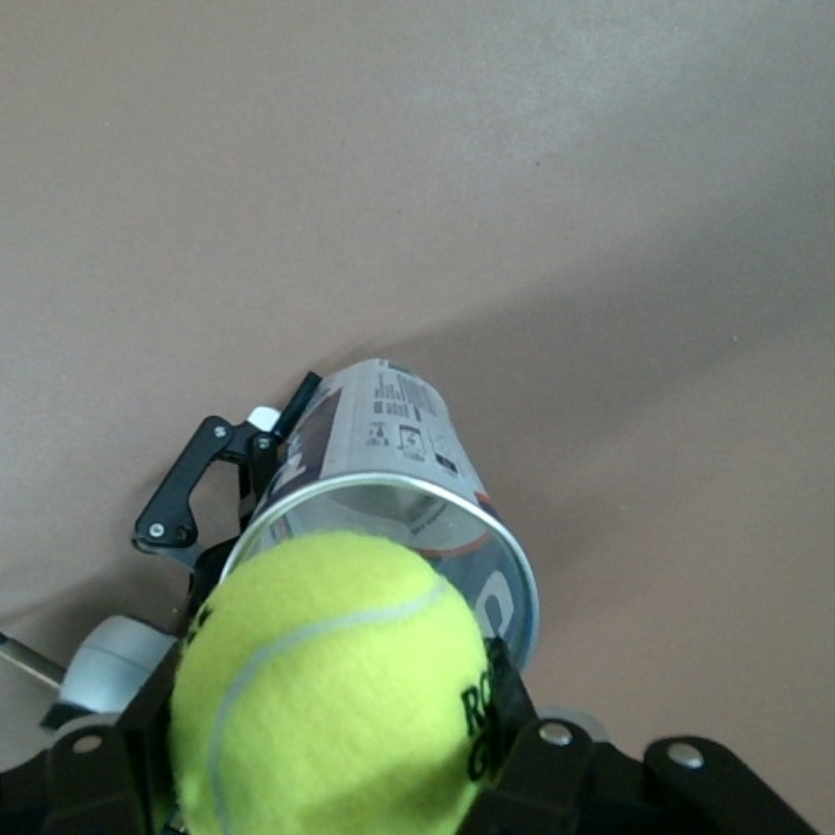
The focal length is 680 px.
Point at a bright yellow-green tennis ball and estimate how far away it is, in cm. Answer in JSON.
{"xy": [331, 696], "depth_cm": 11.2}
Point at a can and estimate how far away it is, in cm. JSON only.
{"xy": [376, 461], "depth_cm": 17.3}
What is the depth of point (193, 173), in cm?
33.1
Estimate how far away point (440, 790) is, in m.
0.11
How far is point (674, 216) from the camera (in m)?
0.34
